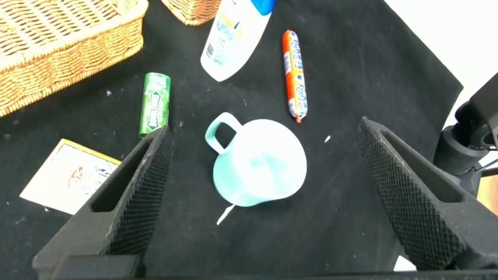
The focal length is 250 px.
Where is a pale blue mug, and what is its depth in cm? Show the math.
Pixel: (257, 168)
Edges: (250, 122), (266, 201)
Apparent size = √((266 - 250)² + (201 - 122)²) = 81 px
Physical size ≈ 7.6 cm
Distance from the camera = focal length · physical size / apparent size = 250 · 7.6 / 81 = 23.5 cm
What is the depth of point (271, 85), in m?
0.40
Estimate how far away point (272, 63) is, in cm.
41.4
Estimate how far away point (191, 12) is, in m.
0.36
